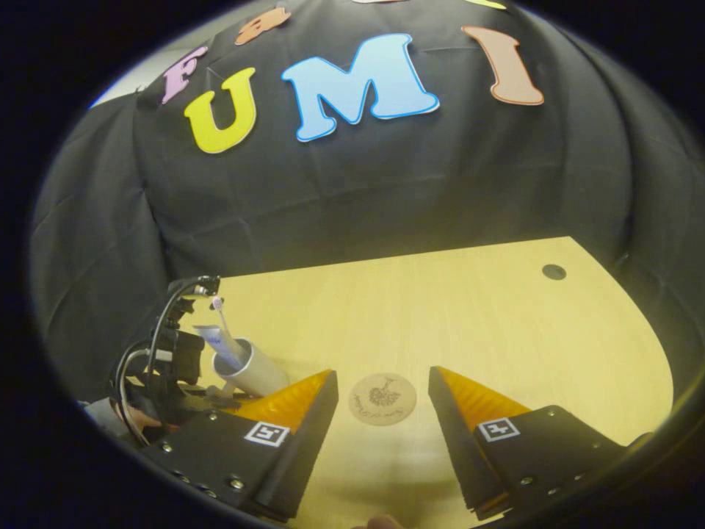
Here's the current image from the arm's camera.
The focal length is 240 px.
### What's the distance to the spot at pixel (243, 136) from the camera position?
54.1 cm

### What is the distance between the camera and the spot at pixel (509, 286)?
36.5 cm

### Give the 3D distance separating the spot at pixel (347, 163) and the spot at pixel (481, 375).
55.5 cm

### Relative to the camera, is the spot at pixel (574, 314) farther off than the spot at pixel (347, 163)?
No

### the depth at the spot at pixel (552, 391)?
17.1 cm

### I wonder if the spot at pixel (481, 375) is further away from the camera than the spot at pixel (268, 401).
Yes

